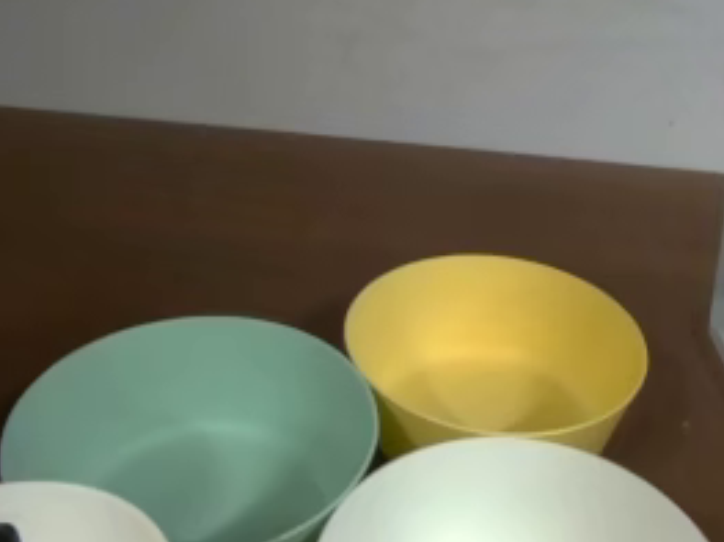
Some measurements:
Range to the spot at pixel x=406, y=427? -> Somewhere near 0.315 m.
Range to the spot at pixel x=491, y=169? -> Somewhere near 0.593 m.
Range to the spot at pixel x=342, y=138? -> Somewhere near 0.624 m.
